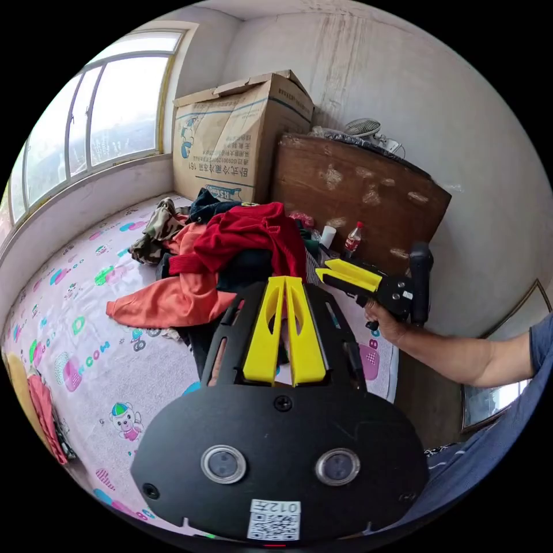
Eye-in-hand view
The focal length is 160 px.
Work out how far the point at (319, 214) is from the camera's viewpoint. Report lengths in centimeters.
approx. 102.9 centimeters
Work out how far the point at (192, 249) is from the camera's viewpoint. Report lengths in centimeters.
approx. 50.4 centimeters
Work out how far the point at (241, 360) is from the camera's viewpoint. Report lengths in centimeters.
approx. 6.6 centimeters
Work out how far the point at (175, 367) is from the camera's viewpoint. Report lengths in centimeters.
approx. 37.9 centimeters
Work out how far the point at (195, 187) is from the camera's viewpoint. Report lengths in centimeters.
approx. 123.6 centimeters
